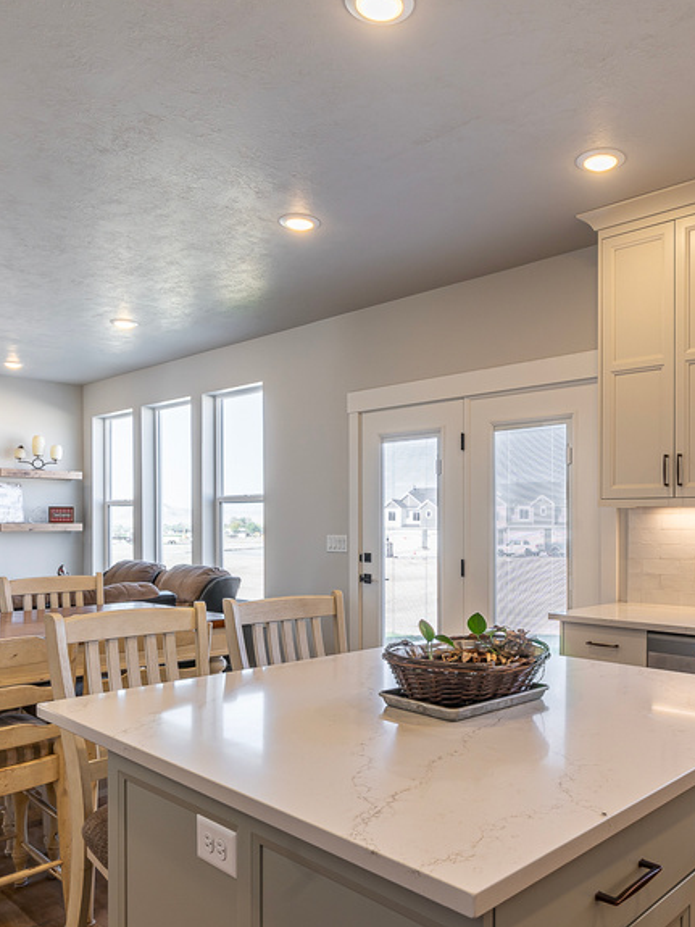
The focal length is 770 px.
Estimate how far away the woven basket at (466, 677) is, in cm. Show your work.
Endpoints: (382, 656), (546, 660)
Physical size ≈ 32.2 cm
Apparent size = sqrt((546 - 382)^2 + (660 - 656)^2) = 164 px
Depth = focal length * physical size / apparent size = 770 * 32.2 / 164 = 151.2 cm
